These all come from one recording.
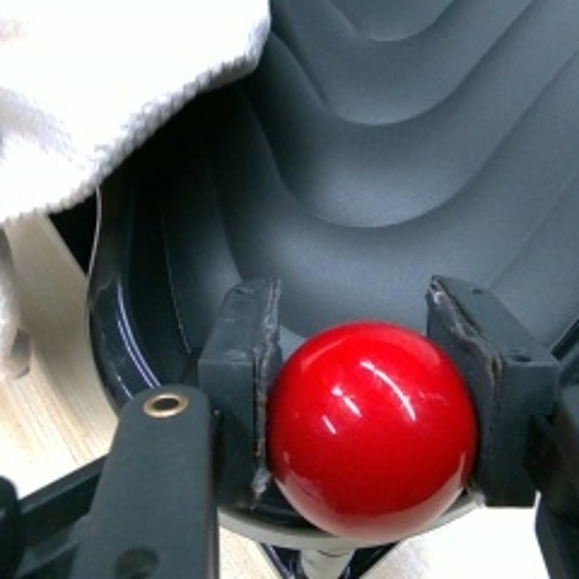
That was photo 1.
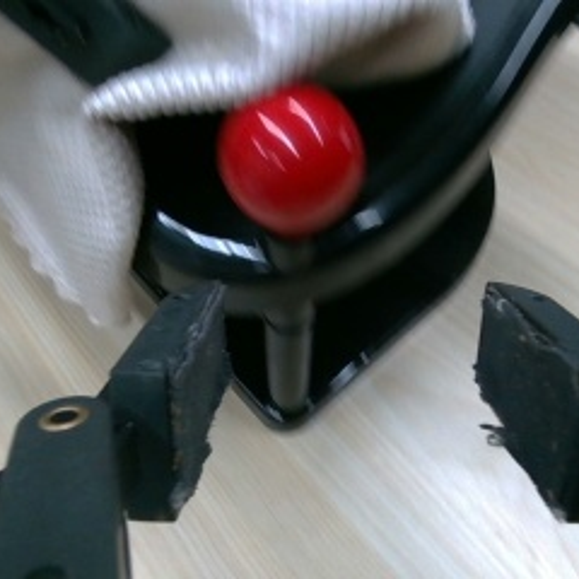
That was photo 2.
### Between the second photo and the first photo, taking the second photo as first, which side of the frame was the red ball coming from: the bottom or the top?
the top

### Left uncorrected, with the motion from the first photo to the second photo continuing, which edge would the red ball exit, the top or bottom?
top

